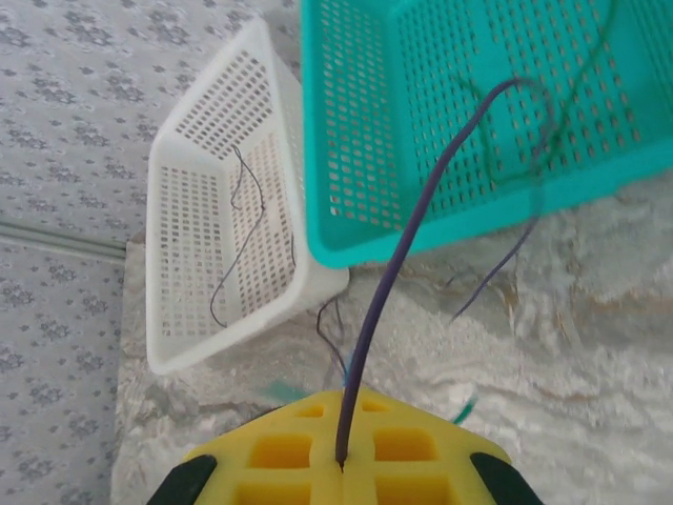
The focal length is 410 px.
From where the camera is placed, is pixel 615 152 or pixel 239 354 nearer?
pixel 615 152

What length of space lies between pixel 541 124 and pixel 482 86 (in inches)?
2.73

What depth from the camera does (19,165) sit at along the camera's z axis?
63.5 centimetres

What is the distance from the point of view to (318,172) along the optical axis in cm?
33.1

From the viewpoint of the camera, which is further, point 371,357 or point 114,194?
point 114,194

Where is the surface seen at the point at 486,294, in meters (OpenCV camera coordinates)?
(0.116, 0.032, 0.321)

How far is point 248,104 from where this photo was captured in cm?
54.2

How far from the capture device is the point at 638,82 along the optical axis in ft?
0.903

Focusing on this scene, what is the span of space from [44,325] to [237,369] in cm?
47.9

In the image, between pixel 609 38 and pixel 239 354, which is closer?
pixel 609 38

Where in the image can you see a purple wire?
(408, 238)

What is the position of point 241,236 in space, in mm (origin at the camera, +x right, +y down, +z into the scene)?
(-131, -23, 558)

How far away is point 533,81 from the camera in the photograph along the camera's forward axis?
327 millimetres

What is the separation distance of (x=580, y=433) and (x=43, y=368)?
0.828 metres

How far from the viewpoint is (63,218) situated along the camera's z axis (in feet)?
2.557

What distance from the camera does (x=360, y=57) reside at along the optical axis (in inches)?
16.07

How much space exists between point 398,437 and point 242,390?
1.523ft

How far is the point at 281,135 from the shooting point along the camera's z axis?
0.369m
